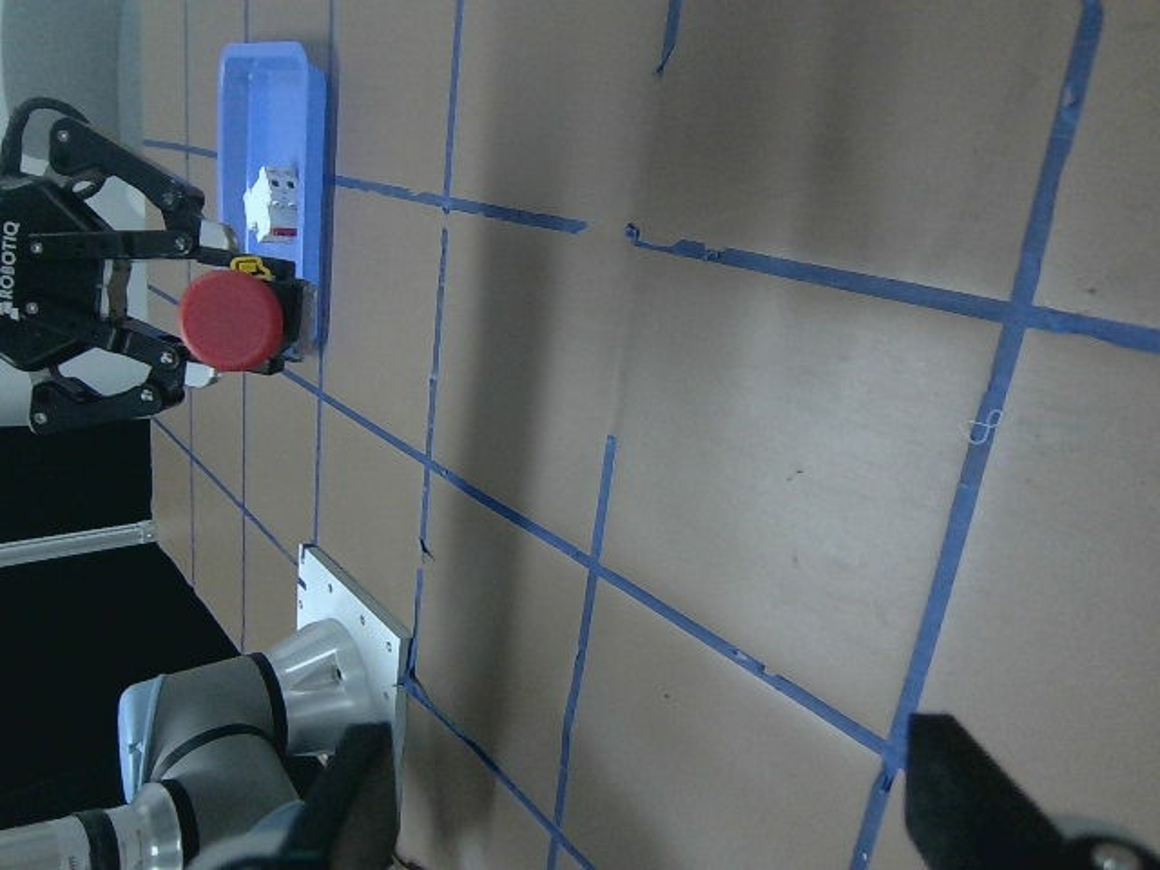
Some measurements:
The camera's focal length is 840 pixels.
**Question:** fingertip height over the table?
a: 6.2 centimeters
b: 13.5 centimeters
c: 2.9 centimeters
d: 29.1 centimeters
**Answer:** d

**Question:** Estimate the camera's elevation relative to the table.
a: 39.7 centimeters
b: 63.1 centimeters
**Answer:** a

